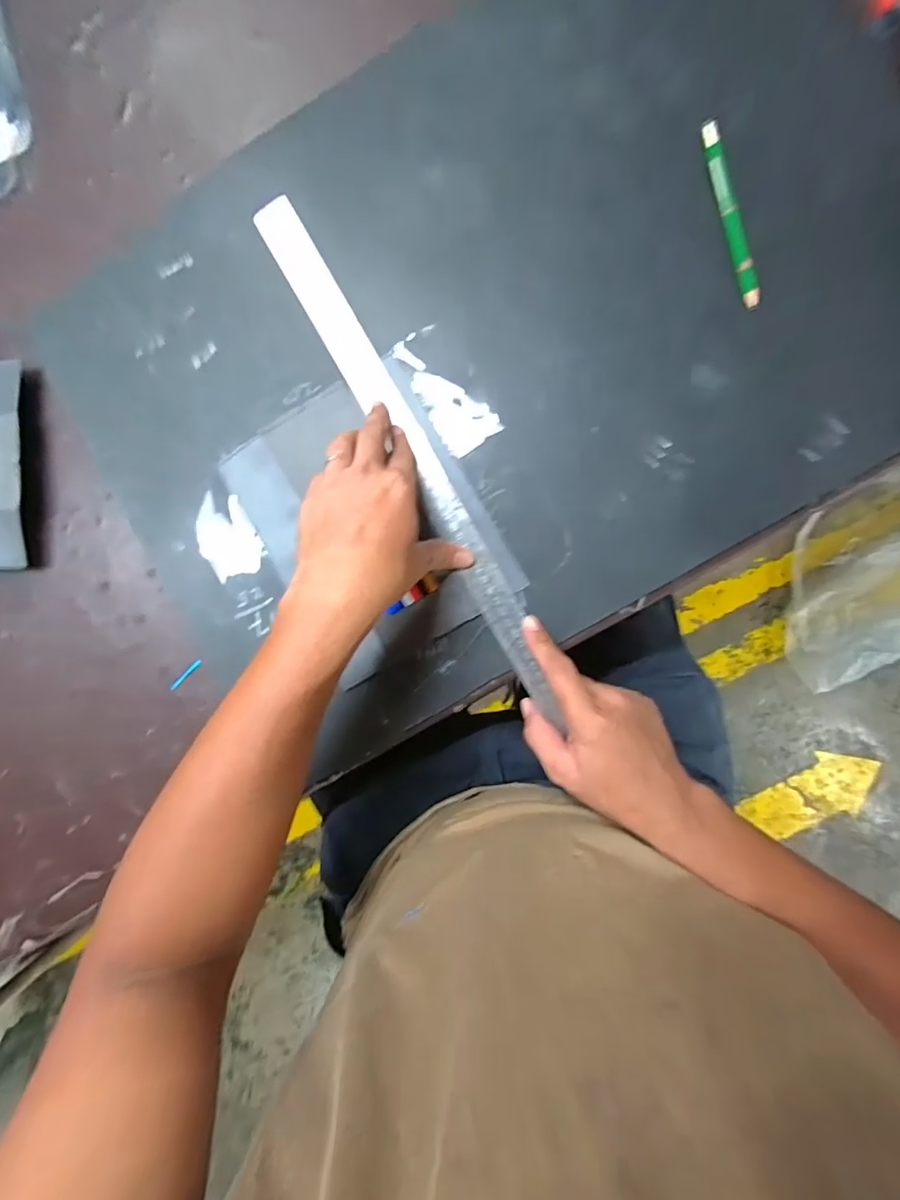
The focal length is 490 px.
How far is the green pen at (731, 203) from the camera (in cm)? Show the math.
Opposite edges: (705, 122), (754, 308)
Real size across the line of sight ≈ 14.2 cm
Apparent size = √((754 − 705)² + (308 − 122)²) = 192 px
Depth = focal length × real size ÷ apparent size = 490 × 14.2 ÷ 192 = 36.2 cm
